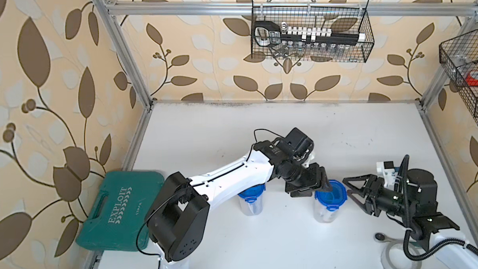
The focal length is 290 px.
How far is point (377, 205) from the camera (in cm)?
73.5
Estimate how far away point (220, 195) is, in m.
0.514
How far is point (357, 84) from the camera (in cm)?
118.9
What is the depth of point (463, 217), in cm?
91.6
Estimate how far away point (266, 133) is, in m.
0.824
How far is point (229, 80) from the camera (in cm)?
117.8
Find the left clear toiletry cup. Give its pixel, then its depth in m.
(250, 208), 0.876 m
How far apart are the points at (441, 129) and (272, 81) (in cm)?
70.9
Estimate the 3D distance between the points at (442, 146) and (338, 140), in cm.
41.7
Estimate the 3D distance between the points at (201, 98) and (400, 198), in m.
0.876
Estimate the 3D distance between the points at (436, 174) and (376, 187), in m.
0.422
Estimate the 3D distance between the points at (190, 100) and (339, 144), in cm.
64.9
